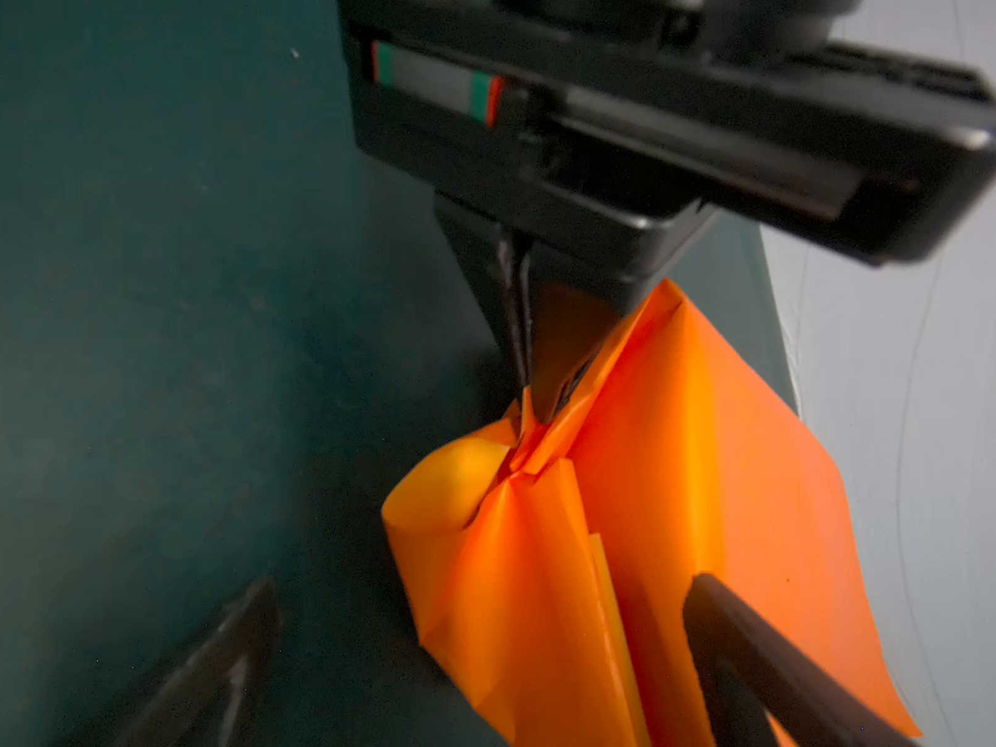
> wrist view, how much up or down to line the jaws with the paper seen at x=673, y=516 in metres?
Up: 0.005 m
> After a 0.053 m push forward along its pointing axis, is the end effector still shy of the paper seen at x=673, y=516?
[1] Yes [2] No
2
> Do we move right or left to line up with the paper seen at x=673, y=516?
[1] right [2] left
1
